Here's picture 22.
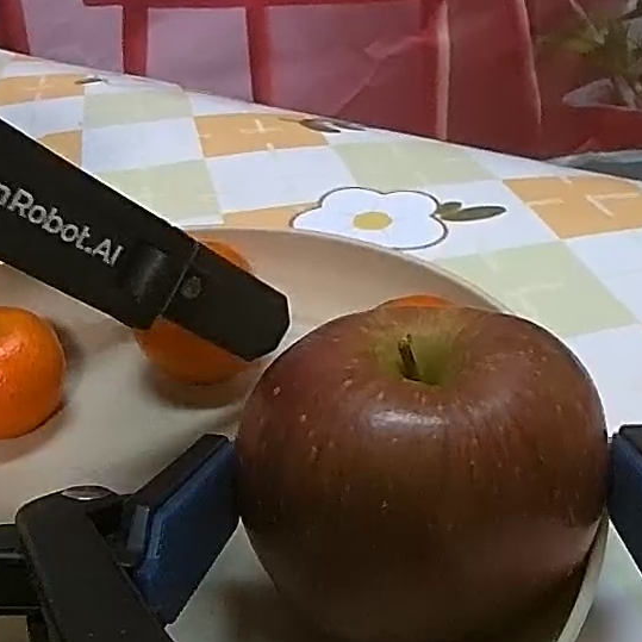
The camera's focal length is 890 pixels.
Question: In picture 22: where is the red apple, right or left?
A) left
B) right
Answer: B

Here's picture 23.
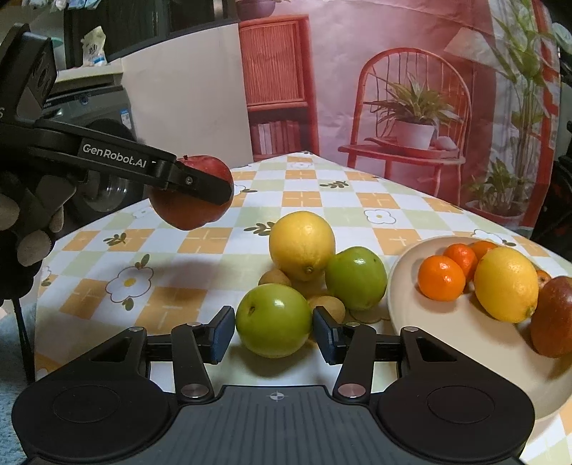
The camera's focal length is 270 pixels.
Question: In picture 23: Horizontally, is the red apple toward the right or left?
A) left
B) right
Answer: A

